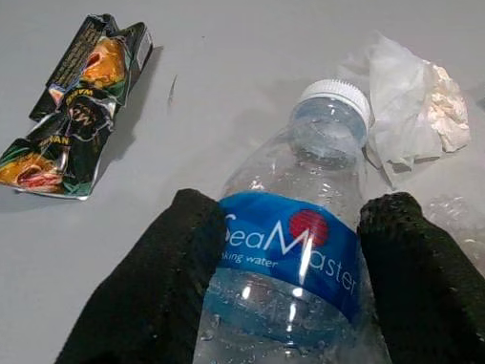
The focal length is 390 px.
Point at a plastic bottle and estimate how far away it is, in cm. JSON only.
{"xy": [283, 306], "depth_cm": 8.8}
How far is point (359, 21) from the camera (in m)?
0.258
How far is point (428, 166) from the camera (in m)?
0.175
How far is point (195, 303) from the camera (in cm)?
7.6
